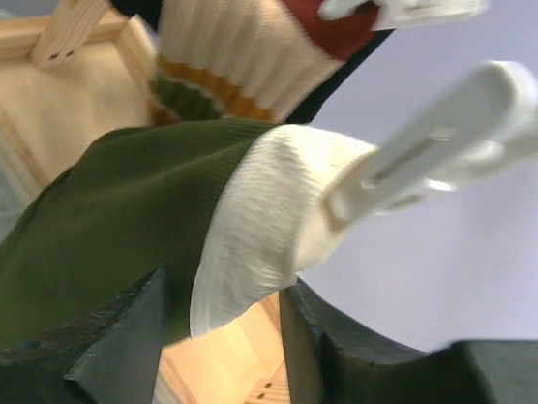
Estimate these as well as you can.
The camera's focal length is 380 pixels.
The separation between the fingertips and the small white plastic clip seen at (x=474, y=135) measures 9.6 cm.
